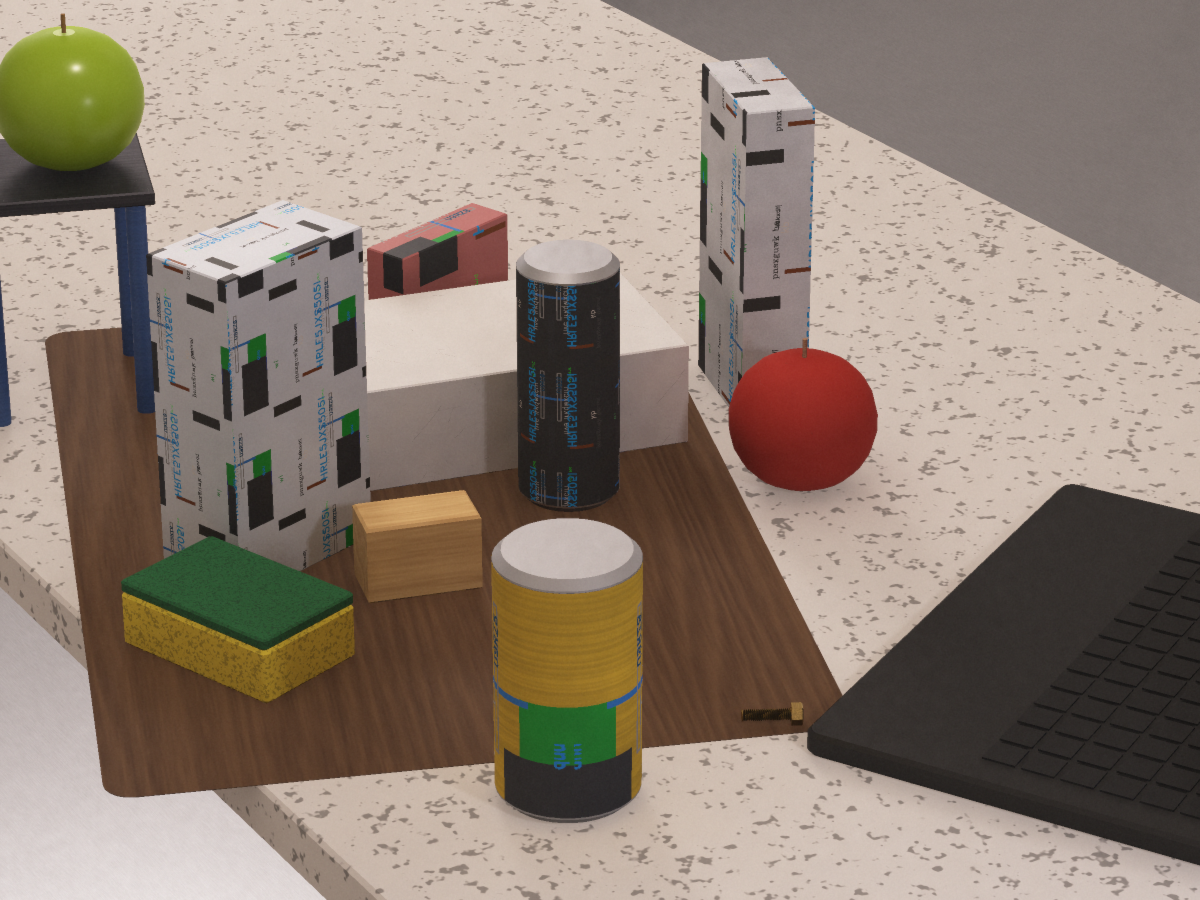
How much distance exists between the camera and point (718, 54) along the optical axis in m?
4.650

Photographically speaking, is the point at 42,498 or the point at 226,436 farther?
the point at 42,498

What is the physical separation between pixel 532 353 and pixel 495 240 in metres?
0.222

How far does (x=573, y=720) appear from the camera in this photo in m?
1.583

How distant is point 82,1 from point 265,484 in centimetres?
93.3

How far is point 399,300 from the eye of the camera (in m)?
1.991

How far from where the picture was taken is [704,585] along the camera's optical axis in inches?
71.42

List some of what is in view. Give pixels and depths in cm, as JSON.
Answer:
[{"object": "can", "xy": [568, 374], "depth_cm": 184.9}]

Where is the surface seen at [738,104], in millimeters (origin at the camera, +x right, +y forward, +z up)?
(73, 1918, 182)

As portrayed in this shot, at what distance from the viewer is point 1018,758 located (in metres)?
1.637

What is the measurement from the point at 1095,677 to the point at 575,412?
31.5 centimetres

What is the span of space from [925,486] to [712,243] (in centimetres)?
19.0

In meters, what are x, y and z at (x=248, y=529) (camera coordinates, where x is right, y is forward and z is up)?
(-0.173, 1.788, -0.039)

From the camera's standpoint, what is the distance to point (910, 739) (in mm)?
1654

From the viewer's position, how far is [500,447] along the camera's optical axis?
1924mm

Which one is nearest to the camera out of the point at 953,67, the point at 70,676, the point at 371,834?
the point at 371,834

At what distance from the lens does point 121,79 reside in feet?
6.346

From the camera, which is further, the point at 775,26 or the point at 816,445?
the point at 775,26
